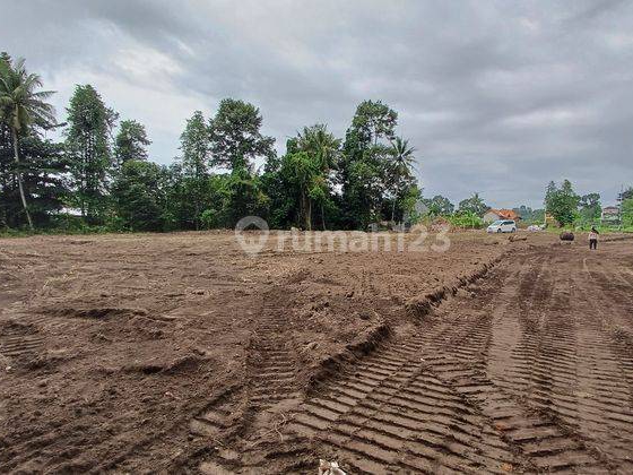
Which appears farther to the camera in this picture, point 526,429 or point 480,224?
point 480,224

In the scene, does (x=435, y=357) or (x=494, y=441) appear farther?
(x=435, y=357)

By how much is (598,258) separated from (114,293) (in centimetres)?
1695

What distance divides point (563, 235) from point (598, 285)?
16.9 meters

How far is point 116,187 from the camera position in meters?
32.5

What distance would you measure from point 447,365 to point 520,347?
1286 mm

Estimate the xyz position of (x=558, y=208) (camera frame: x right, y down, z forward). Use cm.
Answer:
(3603, -428, 5296)

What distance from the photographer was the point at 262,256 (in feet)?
46.7

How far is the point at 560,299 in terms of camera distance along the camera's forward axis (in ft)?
24.4

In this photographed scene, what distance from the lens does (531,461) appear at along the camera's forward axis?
238cm

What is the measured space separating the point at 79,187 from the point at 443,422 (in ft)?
125

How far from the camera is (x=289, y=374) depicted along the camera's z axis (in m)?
3.76

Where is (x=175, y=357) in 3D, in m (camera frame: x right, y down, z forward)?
(-1.49, 1.29, 4.11)

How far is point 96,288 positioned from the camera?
26.2 ft

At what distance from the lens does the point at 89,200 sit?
110 feet

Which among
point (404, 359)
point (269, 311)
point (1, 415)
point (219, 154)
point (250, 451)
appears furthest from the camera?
point (219, 154)

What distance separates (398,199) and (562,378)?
3505cm

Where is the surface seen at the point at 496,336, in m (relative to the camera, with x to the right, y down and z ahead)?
(2.53, 1.39, 5.06)

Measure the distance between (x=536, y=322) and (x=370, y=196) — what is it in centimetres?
3130

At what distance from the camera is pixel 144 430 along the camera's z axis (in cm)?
280

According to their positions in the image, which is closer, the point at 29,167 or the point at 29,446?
the point at 29,446

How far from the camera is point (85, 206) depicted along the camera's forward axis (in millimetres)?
33467

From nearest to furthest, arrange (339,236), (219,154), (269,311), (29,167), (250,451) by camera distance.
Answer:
(250,451) < (269,311) < (339,236) < (29,167) < (219,154)
